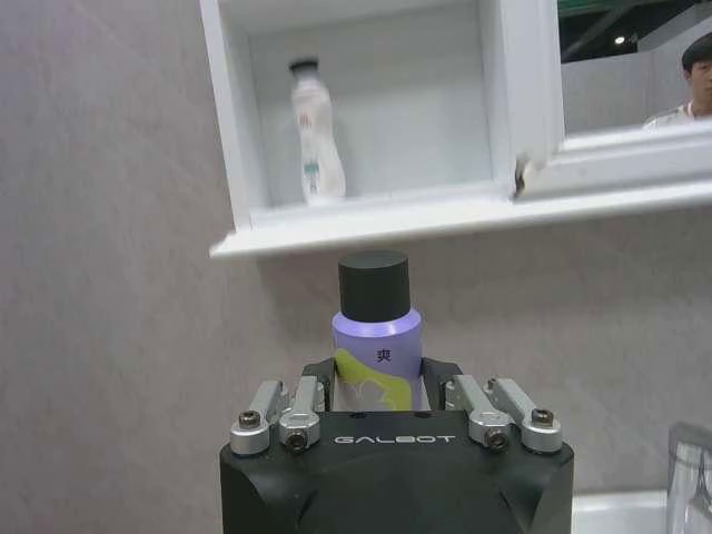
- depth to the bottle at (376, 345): 19.6 centimeters
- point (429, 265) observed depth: 52.8 centimeters
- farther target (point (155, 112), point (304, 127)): point (155, 112)
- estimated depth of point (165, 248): 55.2 centimeters
